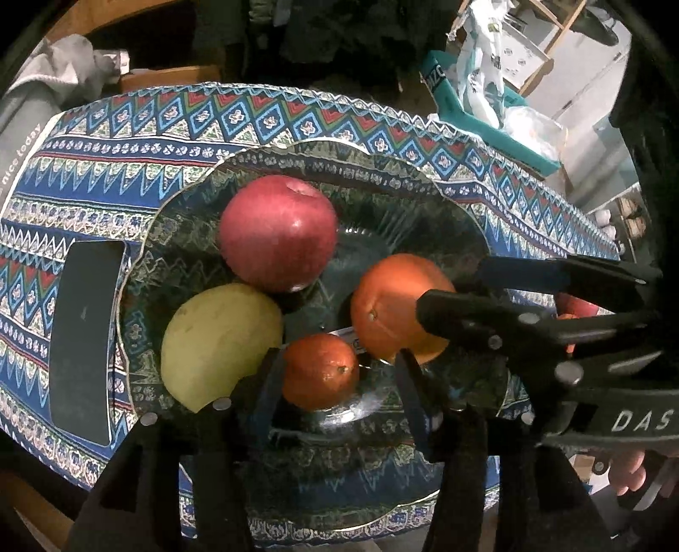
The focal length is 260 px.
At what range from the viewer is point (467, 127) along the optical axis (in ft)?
1.15

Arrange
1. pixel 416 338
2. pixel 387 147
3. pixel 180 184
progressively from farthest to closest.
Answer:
1. pixel 387 147
2. pixel 180 184
3. pixel 416 338

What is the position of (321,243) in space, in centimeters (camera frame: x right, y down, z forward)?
(-0.9, -2.3, 13.9)

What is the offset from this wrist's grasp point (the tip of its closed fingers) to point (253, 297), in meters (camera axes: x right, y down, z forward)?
(-0.044, -0.029, 0.002)

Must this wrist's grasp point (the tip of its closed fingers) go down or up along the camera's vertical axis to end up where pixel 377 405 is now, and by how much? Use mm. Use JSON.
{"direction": "down", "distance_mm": 50}

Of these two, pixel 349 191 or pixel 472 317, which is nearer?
pixel 472 317

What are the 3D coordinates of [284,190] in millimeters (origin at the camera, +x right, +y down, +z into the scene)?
(-29, -51, 130)

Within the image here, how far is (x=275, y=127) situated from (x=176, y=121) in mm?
104

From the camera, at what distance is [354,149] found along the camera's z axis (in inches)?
6.66

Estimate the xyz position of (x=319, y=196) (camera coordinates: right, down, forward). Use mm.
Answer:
(-11, -51, 143)

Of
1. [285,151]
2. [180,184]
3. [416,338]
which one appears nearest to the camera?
[416,338]

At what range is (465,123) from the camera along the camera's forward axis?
13.60 inches

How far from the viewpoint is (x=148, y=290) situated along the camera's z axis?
0.13 meters

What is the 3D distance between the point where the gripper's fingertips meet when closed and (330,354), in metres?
0.003

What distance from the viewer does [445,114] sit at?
0.36 metres

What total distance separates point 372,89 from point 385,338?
701mm

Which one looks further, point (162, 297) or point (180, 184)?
point (180, 184)

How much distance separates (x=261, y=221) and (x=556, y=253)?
15.68 inches

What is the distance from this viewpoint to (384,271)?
5.68 inches

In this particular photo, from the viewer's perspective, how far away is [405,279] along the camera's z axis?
137 millimetres

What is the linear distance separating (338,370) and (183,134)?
24.4cm

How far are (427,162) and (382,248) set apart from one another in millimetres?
120

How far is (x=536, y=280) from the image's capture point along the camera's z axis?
11.6 cm

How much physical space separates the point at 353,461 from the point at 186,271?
179 millimetres

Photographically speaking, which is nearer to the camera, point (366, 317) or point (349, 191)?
point (366, 317)

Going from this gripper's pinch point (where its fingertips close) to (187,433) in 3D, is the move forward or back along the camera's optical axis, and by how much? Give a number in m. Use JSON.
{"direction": "back", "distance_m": 0.068}

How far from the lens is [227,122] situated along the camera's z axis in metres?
0.19
